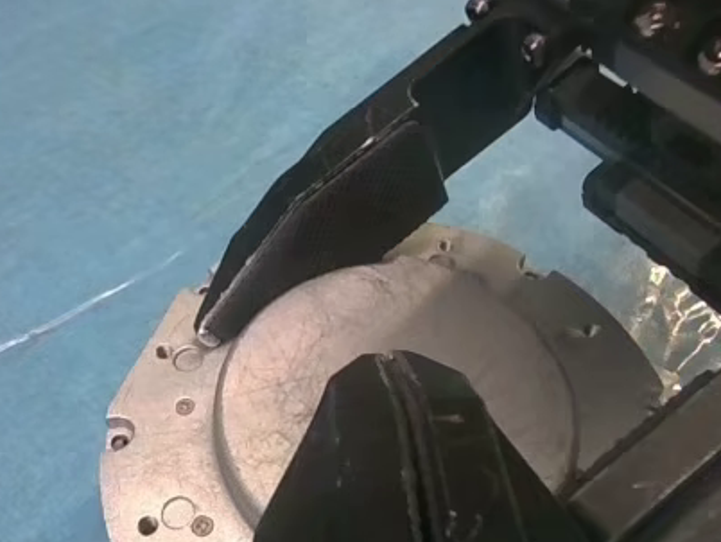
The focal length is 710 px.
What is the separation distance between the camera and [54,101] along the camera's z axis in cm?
23.1

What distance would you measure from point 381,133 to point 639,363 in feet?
0.187

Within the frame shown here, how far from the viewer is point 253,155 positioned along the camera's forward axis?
8.34 inches

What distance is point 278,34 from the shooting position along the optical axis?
0.851 ft

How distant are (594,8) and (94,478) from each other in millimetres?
122

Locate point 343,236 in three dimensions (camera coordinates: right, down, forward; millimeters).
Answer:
(-3, -6, 123)

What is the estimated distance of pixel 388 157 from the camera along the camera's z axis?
0.118 metres

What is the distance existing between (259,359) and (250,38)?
176 millimetres

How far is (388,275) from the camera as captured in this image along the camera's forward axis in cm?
12.5

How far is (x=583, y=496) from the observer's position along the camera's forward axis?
0.079m

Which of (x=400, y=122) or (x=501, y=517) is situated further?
(x=400, y=122)

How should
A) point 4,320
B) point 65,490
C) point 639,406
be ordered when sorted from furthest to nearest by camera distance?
point 4,320 > point 65,490 > point 639,406

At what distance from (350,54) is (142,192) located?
3.67 inches

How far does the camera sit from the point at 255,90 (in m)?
0.235

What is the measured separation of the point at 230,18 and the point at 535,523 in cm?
24.2

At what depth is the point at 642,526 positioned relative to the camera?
0.246 feet

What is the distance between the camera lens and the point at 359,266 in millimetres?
126

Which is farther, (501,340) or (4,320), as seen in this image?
(4,320)

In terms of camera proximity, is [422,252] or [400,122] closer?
[400,122]

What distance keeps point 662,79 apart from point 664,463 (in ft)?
0.157

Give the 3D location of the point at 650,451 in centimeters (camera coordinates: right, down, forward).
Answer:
(3.2, 2.0, 8.0)

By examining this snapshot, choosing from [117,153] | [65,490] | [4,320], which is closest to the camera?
[65,490]

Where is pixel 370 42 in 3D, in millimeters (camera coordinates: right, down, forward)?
(3, -80, 256)
